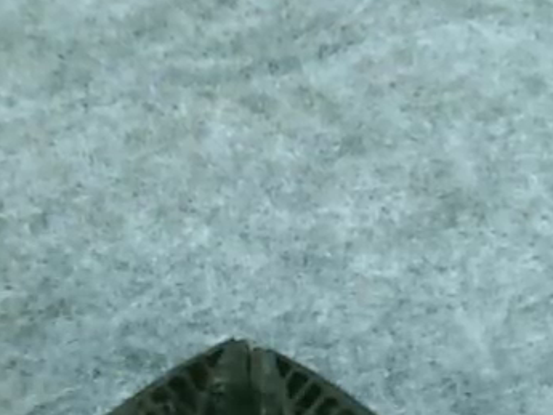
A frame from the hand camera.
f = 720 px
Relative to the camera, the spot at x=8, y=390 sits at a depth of 15.1 centimeters.
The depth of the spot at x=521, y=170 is 14.7 centimeters.
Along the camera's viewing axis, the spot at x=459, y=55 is 15.2 centimeters out.
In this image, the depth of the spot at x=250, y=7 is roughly 15.6 centimeters.
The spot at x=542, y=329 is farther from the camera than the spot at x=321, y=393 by 3.0 centimeters.
